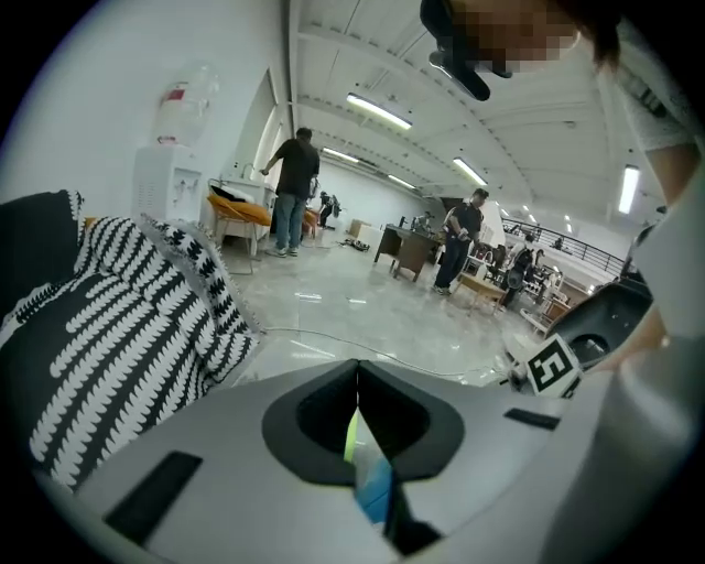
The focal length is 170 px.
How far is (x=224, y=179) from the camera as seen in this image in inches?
48.30

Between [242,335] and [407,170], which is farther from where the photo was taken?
[407,170]

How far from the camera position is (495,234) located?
492.7 cm

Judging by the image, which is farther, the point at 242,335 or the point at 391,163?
the point at 391,163

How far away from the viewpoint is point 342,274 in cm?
192.5

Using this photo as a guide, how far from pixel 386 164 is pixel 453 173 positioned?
2.027m

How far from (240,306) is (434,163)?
4.908 meters

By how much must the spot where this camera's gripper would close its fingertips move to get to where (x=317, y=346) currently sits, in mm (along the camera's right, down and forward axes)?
(-198, 284, 705)

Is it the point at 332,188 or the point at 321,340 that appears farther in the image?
the point at 332,188

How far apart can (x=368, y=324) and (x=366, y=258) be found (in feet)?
7.239

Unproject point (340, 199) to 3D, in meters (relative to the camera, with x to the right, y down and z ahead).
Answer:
(-0.431, -2.532, 4.889)

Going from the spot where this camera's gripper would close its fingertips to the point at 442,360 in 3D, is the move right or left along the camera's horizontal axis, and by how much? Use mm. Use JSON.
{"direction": "right", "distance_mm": 573}

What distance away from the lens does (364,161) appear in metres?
4.471

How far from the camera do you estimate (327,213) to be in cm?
489.9

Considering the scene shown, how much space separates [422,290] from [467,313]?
717mm

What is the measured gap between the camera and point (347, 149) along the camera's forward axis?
13.632ft

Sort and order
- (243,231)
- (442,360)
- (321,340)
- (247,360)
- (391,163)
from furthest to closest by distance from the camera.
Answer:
(391,163)
(243,231)
(442,360)
(321,340)
(247,360)

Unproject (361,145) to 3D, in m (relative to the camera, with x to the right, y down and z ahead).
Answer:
(0.199, -3.804, 3.938)

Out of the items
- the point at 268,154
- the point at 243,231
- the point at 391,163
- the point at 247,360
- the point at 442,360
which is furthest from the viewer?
the point at 391,163

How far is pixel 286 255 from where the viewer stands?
6.416 feet

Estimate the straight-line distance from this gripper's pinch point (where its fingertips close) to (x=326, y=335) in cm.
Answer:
86.2

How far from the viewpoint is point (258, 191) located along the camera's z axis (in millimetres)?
1418

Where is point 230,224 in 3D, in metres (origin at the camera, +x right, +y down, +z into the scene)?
(-1.279, -0.588, 1.443)

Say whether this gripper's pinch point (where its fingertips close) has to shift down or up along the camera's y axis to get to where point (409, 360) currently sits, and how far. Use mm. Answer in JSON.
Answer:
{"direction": "down", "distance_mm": 419}

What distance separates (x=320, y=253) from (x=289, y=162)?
1.341m

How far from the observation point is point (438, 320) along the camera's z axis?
5.135 ft

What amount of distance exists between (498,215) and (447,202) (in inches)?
82.05
